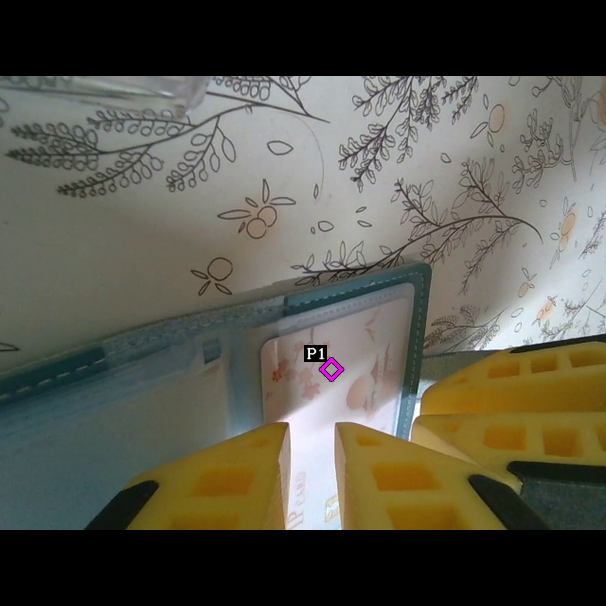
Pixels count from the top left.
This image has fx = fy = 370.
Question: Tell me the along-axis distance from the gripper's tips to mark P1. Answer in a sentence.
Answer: Projected onto the approach axis, the distance from the fingertips to mark P1 comes to 2.0 cm.

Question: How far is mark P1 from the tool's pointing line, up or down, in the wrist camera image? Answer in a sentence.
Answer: In the tool frame, the up-or-down offset from the tool line to mark P1 is 0.7 cm up.

